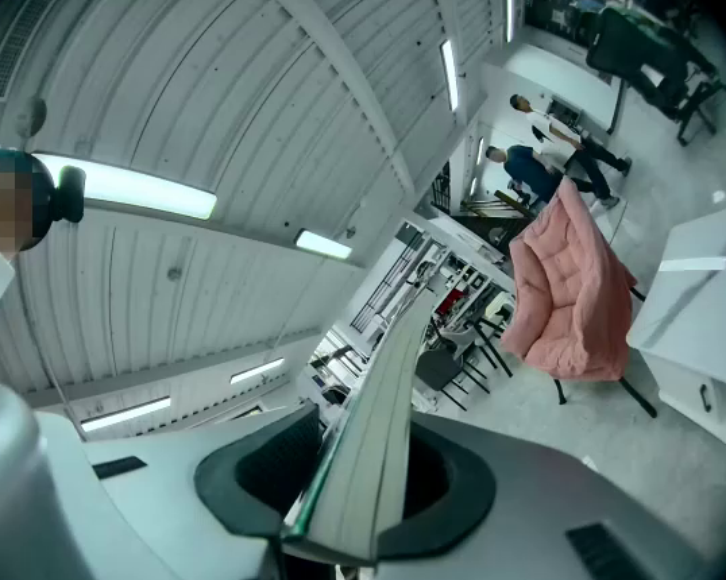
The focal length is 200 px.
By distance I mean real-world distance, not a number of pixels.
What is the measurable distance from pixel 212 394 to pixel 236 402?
0.884 m

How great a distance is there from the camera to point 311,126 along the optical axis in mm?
1725

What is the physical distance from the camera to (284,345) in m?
3.847

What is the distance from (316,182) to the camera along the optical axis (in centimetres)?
228.8

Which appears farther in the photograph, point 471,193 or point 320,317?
point 471,193

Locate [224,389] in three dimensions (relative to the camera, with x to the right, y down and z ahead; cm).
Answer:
(-273.2, 194.8, 323.0)

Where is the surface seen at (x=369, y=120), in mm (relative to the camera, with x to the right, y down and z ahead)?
(111, -2125, 2180)

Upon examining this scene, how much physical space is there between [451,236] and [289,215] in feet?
9.535

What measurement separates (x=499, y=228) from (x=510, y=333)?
5.182 m

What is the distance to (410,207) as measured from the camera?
415.9 cm

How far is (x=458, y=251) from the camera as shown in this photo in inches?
142.66

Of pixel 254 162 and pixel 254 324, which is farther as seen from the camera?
pixel 254 324

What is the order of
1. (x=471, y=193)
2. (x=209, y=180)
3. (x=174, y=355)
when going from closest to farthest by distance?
(x=209, y=180)
(x=174, y=355)
(x=471, y=193)

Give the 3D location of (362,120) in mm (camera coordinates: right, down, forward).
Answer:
(27, -2078, 2129)

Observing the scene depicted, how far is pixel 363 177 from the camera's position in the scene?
9.439ft

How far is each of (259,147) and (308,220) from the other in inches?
46.05

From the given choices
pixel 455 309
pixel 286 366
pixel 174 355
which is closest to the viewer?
pixel 174 355

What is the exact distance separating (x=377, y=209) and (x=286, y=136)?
92.56 inches

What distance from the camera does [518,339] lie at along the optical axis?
94.0 centimetres

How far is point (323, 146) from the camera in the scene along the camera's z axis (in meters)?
2.009

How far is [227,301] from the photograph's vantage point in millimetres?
2260

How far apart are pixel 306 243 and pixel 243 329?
1770 mm
